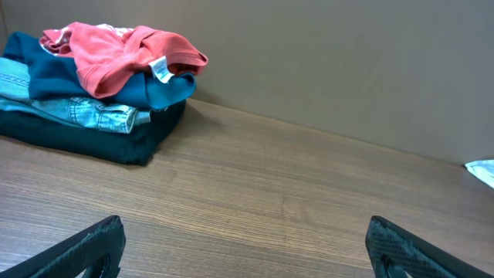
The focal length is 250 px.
1. which way should the garment at (126,149) move sideways to be horizontally centered in the image? one word please.
right
2. Name the horizontal side of the gripper, as seen in the picture, where the label is.
left
3. in the picture, is the garment at (126,149) down or up relative to the label?
down
4. If the camera-carrying gripper advances 610 mm, do the fingertips stop short of the point even with the label? Write 1 for yes and 0 for no.
0
